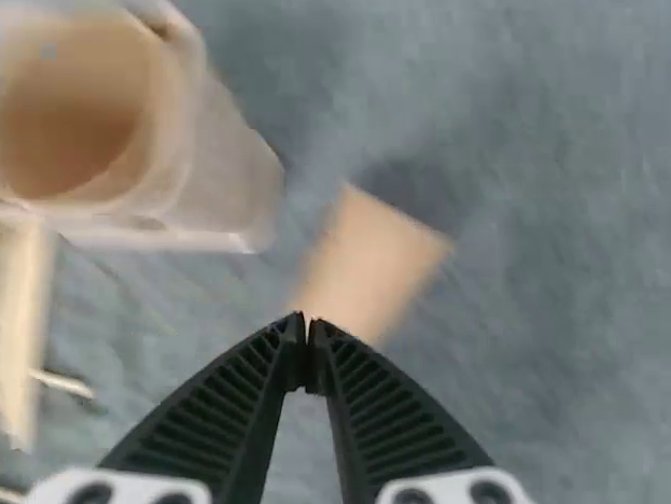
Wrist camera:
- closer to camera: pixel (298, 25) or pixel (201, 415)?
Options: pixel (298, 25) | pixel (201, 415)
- pixel (201, 415)
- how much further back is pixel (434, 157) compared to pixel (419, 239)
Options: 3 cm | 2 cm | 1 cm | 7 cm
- 7 cm
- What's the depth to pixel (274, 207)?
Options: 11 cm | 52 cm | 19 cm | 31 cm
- 31 cm
